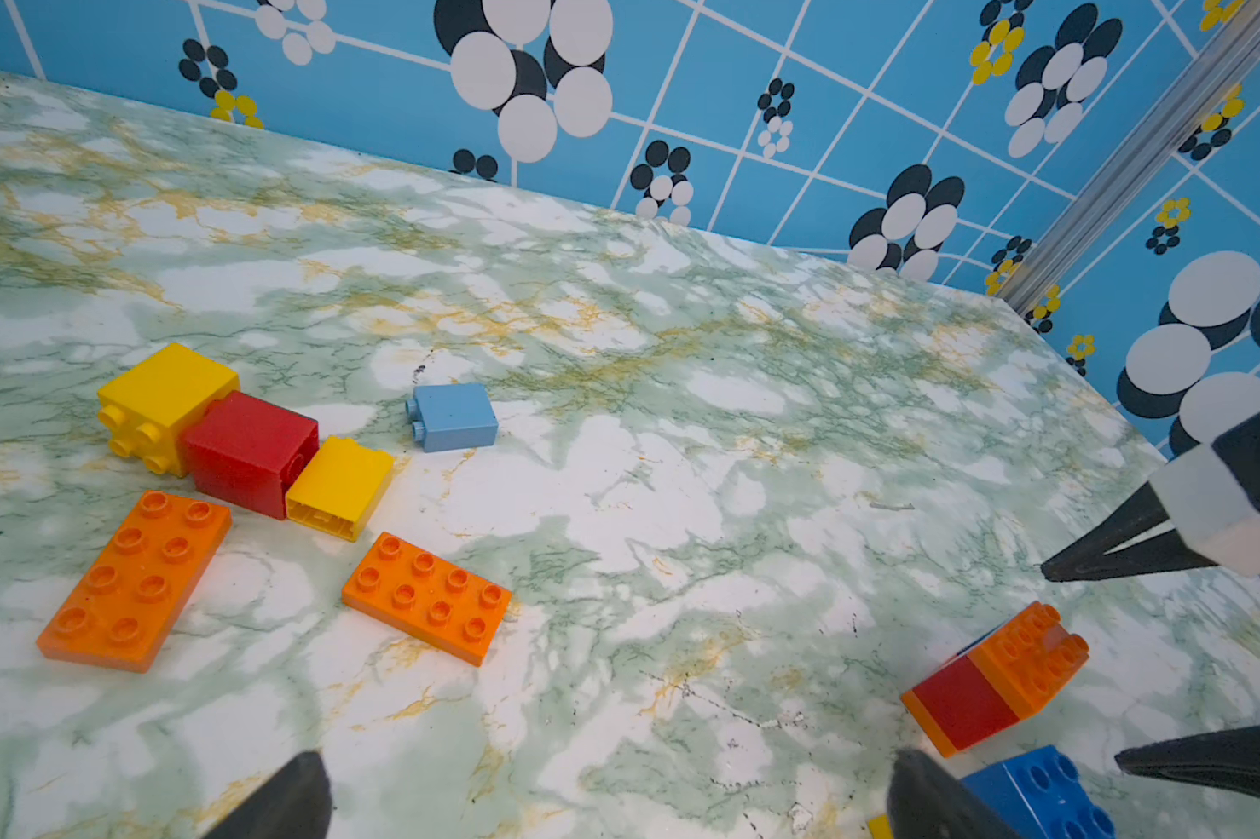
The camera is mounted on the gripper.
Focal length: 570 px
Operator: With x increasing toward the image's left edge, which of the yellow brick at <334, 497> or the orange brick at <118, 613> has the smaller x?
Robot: The yellow brick
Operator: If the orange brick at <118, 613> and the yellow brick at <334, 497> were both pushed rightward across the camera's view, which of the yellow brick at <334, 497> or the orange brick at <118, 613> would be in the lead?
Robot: The yellow brick
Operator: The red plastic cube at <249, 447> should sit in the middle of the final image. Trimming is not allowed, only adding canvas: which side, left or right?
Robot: Left
